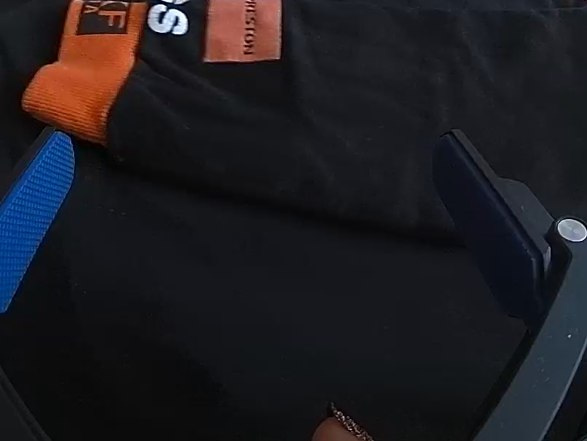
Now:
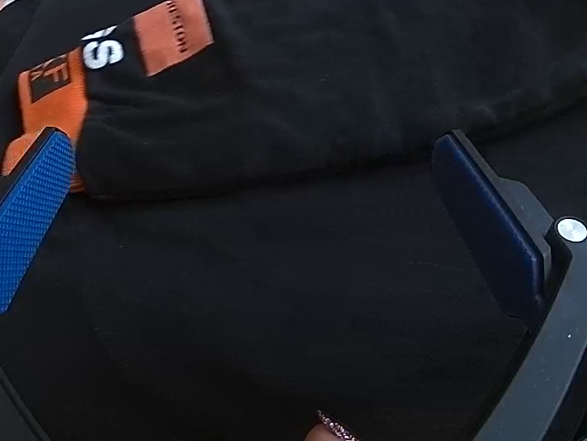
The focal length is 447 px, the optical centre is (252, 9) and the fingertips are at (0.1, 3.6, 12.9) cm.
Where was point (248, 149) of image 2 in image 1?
[284, 174]
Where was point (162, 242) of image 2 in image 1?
[166, 226]
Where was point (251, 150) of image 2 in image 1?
[286, 175]
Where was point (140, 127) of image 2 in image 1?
[183, 109]
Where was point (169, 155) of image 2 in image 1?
[205, 148]
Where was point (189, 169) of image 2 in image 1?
[222, 170]
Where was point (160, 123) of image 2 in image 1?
[203, 112]
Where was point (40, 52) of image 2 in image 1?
out of view
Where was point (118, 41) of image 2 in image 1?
[186, 15]
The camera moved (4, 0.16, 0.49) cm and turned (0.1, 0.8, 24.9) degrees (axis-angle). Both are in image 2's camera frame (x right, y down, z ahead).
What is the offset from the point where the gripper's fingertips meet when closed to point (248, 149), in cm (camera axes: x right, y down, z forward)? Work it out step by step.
Same point in image 1: (284, 174)
Lens distortion: small
With the camera's turn undone = (284, 174) rotated by (-0.1, -0.8, -24.9) degrees = (344, 147)
Parallax in x = 344 − 248 = 96 px
Pixels from centre = 344 − 252 = 92 px
Depth = (focal length × move right − pixels from centre × move ahead) / parallax = (447 × 4 − 92 × 0.49) / 96 = (1788 − 45.08) / 96 = 1742.92 / 96 = 18.2 cm
Right of the camera = (x − centre x) × depth / focal length = (248 − 252) × 18.2 / 447 = -0.2 cm
Down from the camera = (y − centre y) × depth / focal length = (149 − 9) × 18.2 / 447 = 5.7 cm
Offset = (right, down, depth) − fingertips = (-0.2, 5.7, 18.2) − (0.1, 3.6, 12.9) = (-0.3, 2.1, 5.3) cm
Would closing now pinch that exact spot? no
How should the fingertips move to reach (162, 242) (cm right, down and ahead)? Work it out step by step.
Same point in image 1: (166, 226)
Lens distortion: too large to triangulate
Depth by eye ≈ 16.3 cm
Right of the camera ≈ -3.7 cm
Down from the camera ≈ 9.5 cm
Offset = (right, down, depth) − fingertips = (-3.7, 9.5, 16.3) − (0.1, 3.6, 12.9) = (-3.8, 5.9, 3.4) cm
Would closing now pinch that exact spot? no
